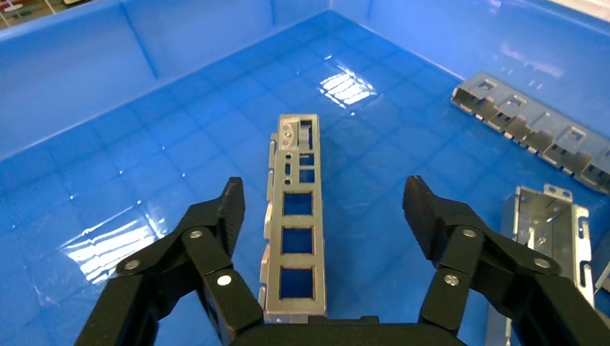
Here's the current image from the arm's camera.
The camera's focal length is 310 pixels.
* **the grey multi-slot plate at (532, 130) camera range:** 203 millimeters
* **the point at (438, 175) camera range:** 199 millimeters
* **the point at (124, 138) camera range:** 225 millimeters
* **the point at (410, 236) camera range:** 177 millimeters
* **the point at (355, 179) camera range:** 199 millimeters
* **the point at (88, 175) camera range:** 207 millimeters
